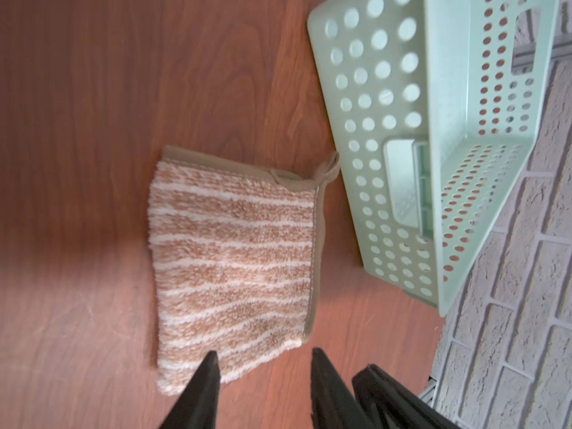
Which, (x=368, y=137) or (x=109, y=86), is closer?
(x=109, y=86)

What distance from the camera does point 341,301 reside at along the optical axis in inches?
10.52

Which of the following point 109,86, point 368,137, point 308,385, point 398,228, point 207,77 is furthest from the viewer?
point 308,385

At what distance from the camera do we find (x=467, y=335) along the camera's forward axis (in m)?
0.587

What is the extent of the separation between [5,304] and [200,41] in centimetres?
14.7

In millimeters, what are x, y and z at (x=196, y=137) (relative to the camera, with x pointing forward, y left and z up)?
(134, 51, 41)

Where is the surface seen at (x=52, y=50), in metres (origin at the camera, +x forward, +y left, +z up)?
(0.091, 0.095, 0.062)

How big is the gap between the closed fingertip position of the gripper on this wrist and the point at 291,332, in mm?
101

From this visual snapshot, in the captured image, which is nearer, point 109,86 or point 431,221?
point 109,86

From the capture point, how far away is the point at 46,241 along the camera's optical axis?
98mm

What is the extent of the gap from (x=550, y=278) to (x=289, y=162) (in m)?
0.624

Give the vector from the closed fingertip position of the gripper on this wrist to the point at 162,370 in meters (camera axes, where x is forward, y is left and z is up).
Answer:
(0.036, 0.063, -0.031)

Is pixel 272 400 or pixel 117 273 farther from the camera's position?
pixel 272 400

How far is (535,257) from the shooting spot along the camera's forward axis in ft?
1.718

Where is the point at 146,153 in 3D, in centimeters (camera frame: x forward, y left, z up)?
(11.9, 7.2, 2.9)

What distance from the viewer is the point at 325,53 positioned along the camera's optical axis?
16.6 cm

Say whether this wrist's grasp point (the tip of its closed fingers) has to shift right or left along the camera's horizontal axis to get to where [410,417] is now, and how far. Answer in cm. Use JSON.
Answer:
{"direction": "right", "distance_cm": 7.2}

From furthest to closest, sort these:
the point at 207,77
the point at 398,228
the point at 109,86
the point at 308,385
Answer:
the point at 308,385, the point at 398,228, the point at 207,77, the point at 109,86

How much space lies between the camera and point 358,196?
220 mm

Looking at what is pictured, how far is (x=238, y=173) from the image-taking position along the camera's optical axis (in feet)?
0.484

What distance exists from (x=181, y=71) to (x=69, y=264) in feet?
0.345

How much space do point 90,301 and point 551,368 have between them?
74.7 cm

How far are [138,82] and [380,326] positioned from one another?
1.234ft

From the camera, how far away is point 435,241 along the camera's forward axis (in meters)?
0.181

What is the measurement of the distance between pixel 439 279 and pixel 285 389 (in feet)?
0.550

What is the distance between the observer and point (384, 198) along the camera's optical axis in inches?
7.85

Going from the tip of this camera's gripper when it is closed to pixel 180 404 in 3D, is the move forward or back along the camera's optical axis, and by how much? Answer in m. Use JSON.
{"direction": "back", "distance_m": 0.031}
